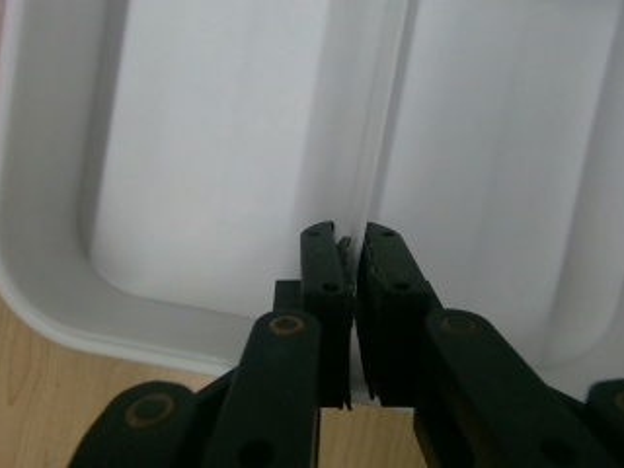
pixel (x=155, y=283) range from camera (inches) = 7
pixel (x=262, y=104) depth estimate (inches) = 7
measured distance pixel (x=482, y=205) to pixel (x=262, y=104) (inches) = 4
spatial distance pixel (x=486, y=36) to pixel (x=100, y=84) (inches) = 6
